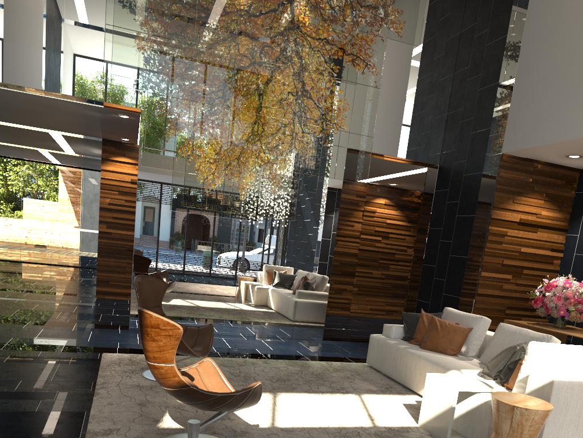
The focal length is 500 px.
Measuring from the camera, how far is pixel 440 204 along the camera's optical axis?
7.79 m

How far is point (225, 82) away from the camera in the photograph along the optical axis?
6.10m

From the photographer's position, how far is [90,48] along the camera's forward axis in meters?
6.55

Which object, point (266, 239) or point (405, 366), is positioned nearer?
point (405, 366)

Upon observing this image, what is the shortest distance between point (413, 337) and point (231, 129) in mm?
3154

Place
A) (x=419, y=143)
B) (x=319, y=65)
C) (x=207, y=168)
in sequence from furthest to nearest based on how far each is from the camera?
(x=419, y=143), (x=319, y=65), (x=207, y=168)

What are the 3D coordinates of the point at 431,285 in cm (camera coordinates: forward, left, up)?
(760, -214, -100)

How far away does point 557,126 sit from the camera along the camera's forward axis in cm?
591

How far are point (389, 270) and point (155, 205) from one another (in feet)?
19.5

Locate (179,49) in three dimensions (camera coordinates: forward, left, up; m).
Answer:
(5.95, 1.20, 1.75)

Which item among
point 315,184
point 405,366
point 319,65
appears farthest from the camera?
point 315,184

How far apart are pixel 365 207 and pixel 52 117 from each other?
235 inches

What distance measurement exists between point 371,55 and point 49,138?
6.51m

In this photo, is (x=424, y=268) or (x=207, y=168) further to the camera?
(x=424, y=268)

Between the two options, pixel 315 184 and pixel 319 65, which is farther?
pixel 315 184

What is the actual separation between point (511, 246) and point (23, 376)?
5.93 m

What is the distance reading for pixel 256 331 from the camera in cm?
710

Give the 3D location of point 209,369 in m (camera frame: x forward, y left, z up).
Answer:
(3.34, 0.57, -1.03)

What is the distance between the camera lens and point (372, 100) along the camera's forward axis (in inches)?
262

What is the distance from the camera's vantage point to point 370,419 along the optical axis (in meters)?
3.96

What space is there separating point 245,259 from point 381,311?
493cm

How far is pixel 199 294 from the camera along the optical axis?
22.5 ft

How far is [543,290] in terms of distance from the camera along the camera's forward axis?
6.08 meters
